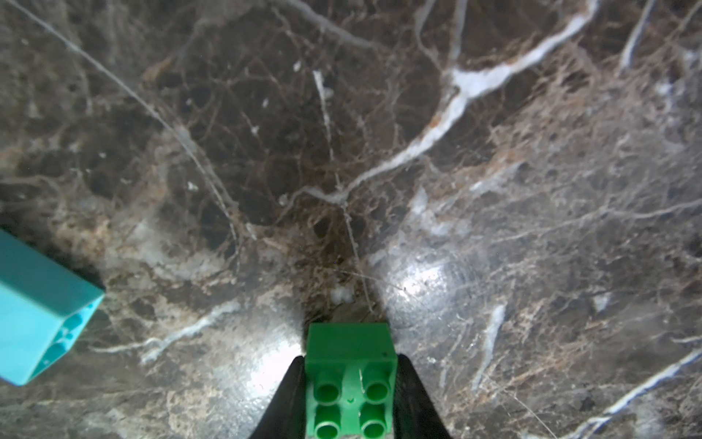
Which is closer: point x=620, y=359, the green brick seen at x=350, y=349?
green brick seen at x=350, y=349
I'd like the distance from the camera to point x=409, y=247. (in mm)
94
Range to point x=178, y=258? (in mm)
89
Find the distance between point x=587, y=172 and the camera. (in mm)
91
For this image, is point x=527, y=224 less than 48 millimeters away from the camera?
nope
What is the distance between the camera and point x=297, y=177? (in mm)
84
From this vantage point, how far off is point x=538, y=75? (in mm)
81
